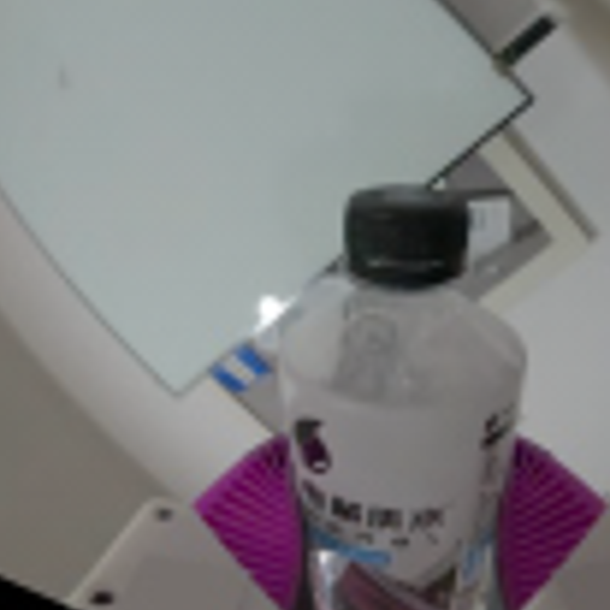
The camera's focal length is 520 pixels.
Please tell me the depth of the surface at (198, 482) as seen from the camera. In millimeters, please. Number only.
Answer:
1799
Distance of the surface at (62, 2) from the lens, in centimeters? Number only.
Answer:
67.6
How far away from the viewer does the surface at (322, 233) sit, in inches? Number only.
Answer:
27.5
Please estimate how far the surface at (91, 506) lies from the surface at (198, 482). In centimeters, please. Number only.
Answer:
42.4
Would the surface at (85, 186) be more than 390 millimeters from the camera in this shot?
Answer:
Yes.
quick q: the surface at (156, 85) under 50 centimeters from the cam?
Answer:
No.
